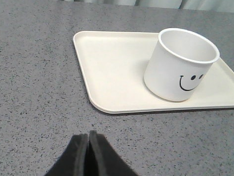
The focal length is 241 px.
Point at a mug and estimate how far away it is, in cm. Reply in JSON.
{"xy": [180, 65], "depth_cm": 34.4}
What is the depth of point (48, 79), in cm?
39.6
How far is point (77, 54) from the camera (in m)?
0.439
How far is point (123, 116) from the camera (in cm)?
36.4
